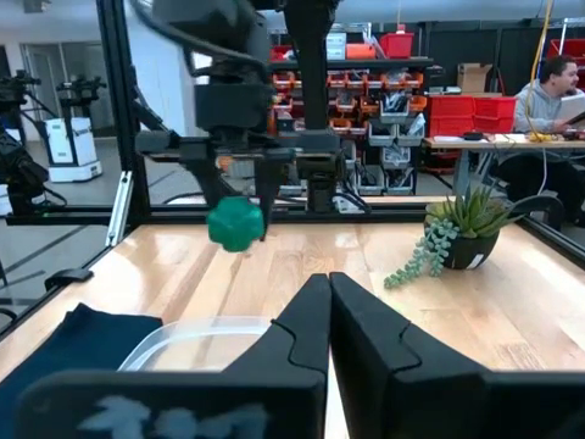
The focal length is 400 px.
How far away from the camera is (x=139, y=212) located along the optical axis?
0.712 m

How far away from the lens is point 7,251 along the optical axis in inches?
94.97

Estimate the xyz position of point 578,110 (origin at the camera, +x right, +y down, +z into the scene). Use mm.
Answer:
(1549, -591, 2137)

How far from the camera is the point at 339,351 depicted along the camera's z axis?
86mm

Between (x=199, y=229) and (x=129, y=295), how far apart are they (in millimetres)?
230

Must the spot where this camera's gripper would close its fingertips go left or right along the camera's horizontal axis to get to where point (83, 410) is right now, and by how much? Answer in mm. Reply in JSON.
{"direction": "left", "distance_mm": 28}

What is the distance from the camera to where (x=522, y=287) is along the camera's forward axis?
498mm

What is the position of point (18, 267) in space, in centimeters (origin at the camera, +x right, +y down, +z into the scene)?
(-156.5, 27.5, 221.4)

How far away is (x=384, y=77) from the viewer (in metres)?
2.058

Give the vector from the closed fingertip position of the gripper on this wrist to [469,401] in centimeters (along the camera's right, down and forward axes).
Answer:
(0.8, -0.1, -7.1)

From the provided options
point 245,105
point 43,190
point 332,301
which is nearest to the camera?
point 332,301

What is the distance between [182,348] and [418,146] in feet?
6.401

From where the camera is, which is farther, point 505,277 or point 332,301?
point 505,277

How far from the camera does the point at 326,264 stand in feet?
1.849

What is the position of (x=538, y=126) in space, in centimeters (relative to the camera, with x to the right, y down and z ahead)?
(133.7, -50.8, 215.0)

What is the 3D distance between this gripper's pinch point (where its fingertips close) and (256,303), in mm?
366

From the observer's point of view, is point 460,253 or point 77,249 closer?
point 460,253

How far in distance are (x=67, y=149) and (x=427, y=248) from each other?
371.7 cm

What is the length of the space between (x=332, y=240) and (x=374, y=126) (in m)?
1.597

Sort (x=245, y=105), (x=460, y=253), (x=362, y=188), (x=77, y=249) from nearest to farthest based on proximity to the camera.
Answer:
(x=245, y=105), (x=460, y=253), (x=362, y=188), (x=77, y=249)

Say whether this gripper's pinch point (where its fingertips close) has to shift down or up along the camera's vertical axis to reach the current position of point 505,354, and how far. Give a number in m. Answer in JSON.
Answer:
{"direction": "down", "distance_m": 0.110}

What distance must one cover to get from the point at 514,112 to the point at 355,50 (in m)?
0.975

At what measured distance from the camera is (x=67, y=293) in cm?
48.2

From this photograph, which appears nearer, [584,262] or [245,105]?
[245,105]

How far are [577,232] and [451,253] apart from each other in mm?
2721

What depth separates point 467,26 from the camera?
140.47 inches

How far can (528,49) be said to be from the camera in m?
3.519
